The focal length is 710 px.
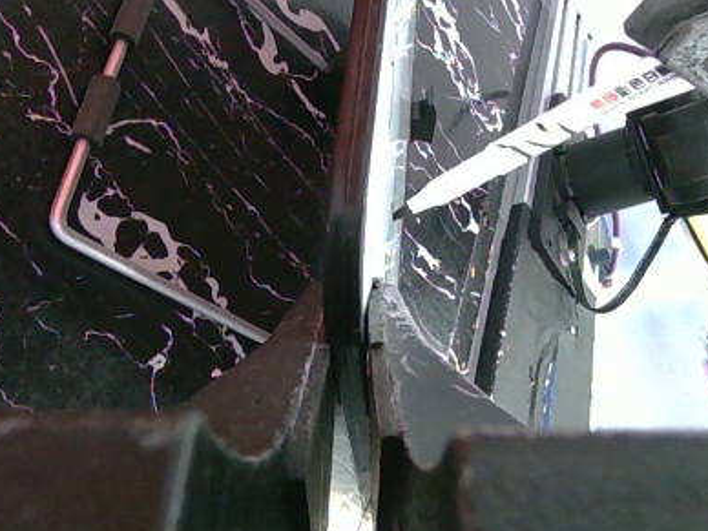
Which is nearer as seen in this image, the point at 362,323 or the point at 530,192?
the point at 362,323

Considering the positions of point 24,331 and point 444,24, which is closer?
point 24,331

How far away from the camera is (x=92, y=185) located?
232mm

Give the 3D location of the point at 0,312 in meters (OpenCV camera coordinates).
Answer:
(-0.099, 0.013, 0.200)

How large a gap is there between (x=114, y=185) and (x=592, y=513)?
0.230 meters

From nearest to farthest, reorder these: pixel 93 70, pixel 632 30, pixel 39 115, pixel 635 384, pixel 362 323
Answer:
pixel 362 323, pixel 632 30, pixel 39 115, pixel 93 70, pixel 635 384

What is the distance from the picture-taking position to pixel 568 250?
0.539 metres

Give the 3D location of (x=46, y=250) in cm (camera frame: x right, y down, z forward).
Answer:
(-9.3, -0.5, 21.5)

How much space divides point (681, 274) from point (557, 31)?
0.347m

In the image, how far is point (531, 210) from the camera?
1.650 feet

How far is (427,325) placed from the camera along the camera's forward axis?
0.380m

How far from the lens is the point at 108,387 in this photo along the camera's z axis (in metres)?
0.221

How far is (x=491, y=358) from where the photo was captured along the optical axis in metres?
0.421

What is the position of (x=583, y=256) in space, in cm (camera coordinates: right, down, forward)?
(18.0, -0.8, 55.9)

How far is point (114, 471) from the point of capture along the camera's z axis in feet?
0.113

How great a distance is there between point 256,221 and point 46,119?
93 mm

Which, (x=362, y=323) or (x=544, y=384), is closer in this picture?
(x=362, y=323)

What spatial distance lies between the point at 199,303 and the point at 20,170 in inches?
2.96

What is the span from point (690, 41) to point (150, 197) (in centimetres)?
17.9

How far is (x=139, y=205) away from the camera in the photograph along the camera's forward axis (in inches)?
9.68

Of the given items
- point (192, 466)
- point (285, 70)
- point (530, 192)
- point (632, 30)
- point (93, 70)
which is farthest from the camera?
point (530, 192)

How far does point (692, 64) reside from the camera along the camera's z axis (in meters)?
0.194

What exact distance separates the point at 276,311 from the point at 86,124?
0.103 meters
